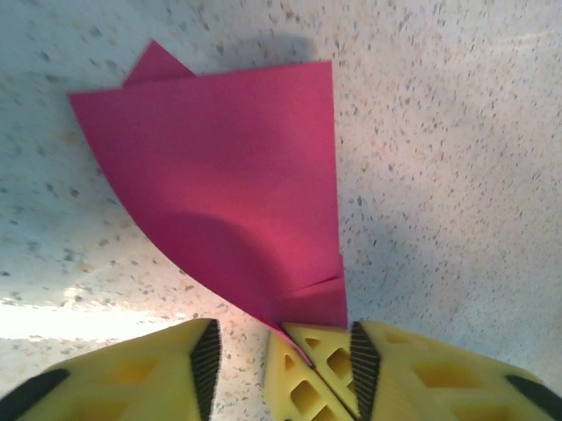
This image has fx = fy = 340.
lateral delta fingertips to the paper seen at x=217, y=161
Close to 2.6 centimeters to the left.

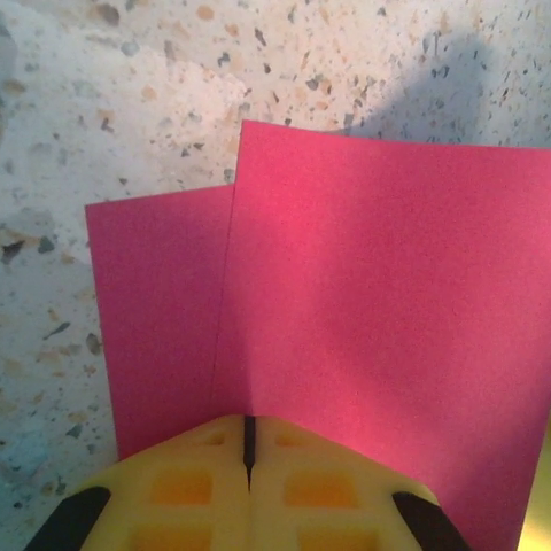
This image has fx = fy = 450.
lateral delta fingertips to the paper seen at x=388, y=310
Close to 3.0 centimeters to the right.

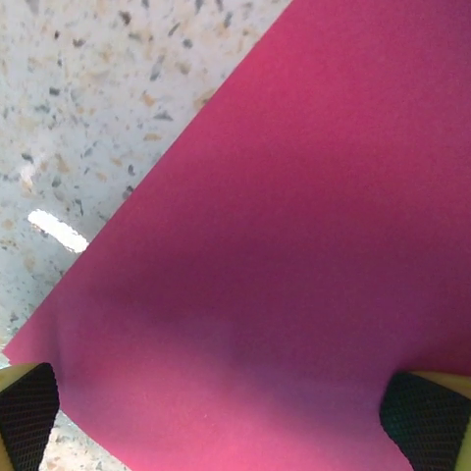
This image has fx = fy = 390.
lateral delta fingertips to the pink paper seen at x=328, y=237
Close to 2.1 centimeters to the right.

